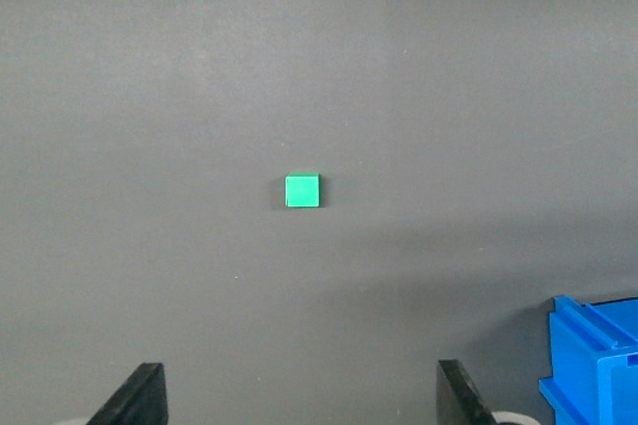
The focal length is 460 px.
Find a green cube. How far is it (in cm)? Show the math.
Location: (301, 191)
Endpoints: (284, 190), (321, 190)
Apparent size = 321 - 284 = 37 px
True size ~ 4.3 cm
Distance from the camera = focal length * true size / apparent size = 460 * 4.3 / 37 = 53.5 cm
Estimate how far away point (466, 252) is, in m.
0.58
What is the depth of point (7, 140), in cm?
55.0
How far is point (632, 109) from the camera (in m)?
0.54
